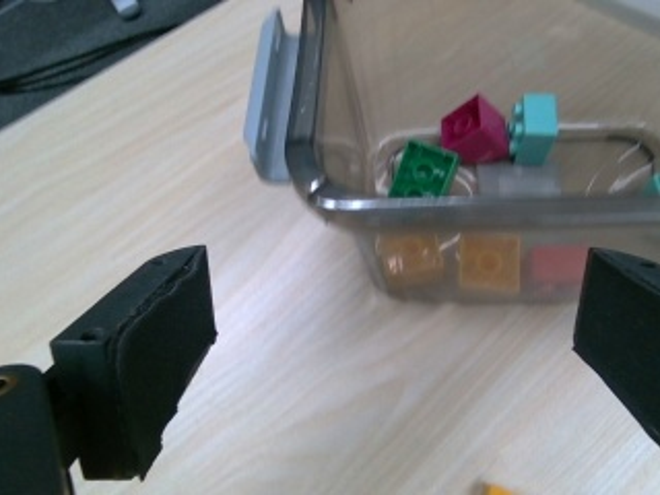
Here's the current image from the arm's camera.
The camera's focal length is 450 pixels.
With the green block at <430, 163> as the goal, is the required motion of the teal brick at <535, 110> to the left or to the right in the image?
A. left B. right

A. left

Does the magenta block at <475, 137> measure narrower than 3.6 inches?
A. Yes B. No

A. Yes

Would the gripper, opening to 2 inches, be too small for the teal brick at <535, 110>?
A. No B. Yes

A. No

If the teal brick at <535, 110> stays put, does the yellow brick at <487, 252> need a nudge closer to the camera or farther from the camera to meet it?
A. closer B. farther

B. farther

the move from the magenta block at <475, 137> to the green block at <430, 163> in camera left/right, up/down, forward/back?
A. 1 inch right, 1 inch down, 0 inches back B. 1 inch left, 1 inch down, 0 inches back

B. 1 inch left, 1 inch down, 0 inches back

